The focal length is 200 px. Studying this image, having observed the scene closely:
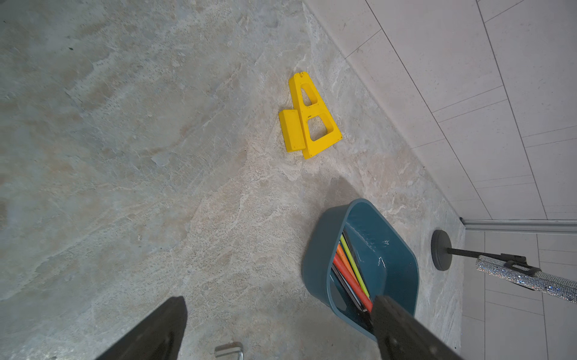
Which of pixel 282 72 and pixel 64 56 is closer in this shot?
pixel 64 56

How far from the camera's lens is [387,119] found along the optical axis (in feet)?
1.664

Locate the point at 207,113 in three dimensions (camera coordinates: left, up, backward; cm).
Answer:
(9.1, 8.8, -25.0)

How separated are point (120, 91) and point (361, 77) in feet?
1.524

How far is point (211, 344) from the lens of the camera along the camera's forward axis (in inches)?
8.84

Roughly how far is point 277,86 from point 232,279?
26.9 cm

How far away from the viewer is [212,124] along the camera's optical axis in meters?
0.252

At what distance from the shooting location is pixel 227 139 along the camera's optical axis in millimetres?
261

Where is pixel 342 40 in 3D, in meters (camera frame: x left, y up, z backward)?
(-0.129, 0.294, -0.423)

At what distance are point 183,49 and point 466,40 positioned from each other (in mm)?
467

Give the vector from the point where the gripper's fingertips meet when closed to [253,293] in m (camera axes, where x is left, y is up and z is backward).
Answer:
(0.034, -0.076, -0.164)

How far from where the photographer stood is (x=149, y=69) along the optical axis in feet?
0.717

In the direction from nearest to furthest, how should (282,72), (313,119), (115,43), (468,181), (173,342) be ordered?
(173,342)
(115,43)
(282,72)
(313,119)
(468,181)

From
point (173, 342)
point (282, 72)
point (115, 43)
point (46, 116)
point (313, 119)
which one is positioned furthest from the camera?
point (313, 119)

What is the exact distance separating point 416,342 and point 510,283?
3.004ft

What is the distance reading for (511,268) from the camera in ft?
1.442

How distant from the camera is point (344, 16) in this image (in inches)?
15.33

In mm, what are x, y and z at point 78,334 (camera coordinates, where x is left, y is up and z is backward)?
(169, -114, -168)

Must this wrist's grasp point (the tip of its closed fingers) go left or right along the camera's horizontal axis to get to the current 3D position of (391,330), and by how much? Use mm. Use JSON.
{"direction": "right", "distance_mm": 43}

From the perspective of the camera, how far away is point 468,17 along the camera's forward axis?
0.332 metres

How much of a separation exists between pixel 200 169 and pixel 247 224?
0.284 ft

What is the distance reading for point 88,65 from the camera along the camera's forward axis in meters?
0.190

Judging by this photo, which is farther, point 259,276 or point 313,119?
point 313,119

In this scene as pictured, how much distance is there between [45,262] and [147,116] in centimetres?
14.6

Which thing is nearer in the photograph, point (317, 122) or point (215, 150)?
point (215, 150)

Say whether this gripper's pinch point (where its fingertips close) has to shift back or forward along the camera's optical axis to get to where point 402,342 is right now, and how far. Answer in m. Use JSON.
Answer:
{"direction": "back", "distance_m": 0.024}

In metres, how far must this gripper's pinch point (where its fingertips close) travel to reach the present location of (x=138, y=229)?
0.175
